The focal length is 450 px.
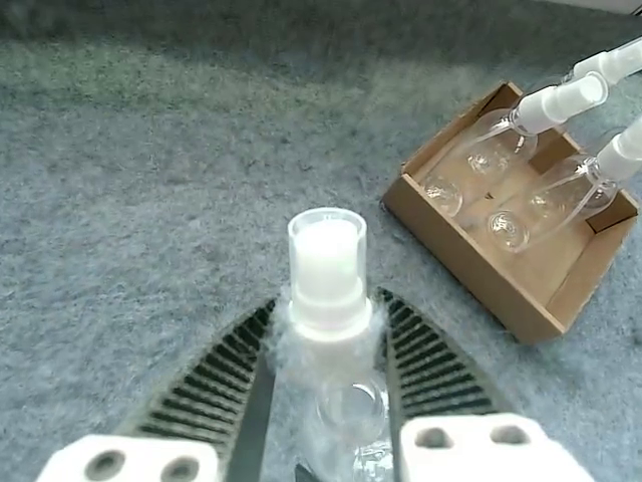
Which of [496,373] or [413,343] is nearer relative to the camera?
[413,343]

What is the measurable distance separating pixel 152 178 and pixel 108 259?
0.206 feet

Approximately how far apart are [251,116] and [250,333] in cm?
26.7

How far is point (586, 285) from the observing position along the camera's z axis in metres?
0.332

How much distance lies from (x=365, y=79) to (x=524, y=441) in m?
0.366

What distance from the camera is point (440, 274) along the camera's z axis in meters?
0.341

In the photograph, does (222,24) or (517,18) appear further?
(517,18)

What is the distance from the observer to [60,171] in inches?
11.41

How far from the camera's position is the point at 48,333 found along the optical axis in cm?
25.3

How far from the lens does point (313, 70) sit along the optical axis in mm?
383

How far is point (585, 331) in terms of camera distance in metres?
0.357

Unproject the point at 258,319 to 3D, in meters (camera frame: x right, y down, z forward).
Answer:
(-0.016, 0.020, 0.115)

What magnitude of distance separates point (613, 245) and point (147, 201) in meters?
0.348

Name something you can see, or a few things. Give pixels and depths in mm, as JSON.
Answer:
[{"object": "cardboard box", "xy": [471, 286], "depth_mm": 334}]

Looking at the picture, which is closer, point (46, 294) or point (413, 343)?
point (413, 343)

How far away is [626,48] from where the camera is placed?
0.868ft

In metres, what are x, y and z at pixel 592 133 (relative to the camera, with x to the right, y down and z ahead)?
(0.271, -0.106, 0.454)

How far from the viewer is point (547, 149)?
388mm
